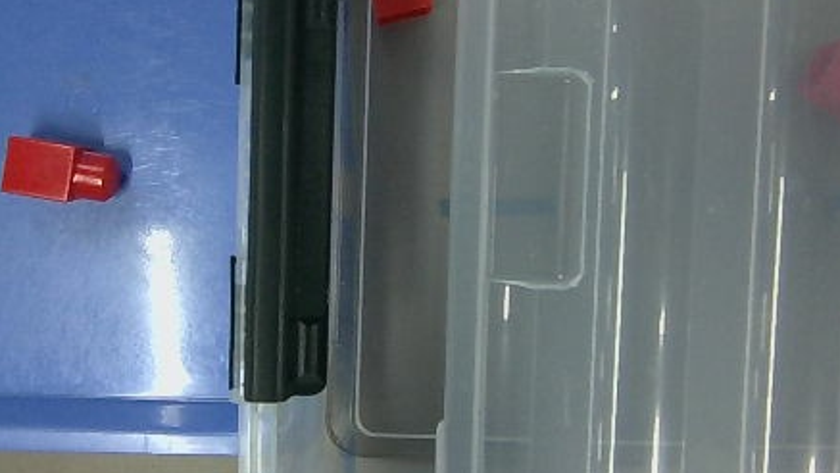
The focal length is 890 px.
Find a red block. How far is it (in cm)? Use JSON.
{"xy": [49, 170], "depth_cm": 48.0}
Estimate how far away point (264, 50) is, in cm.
33.8
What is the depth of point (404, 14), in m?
0.480
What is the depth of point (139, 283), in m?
0.515
